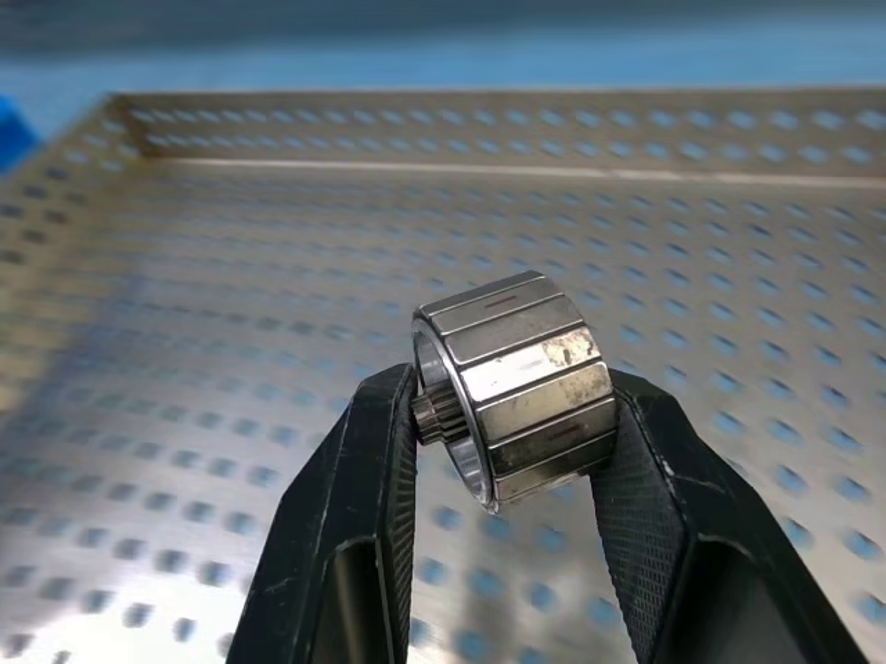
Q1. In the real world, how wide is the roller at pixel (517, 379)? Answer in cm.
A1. Approximately 3.1 cm.

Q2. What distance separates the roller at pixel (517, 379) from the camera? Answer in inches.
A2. Approximately 3.1 in.

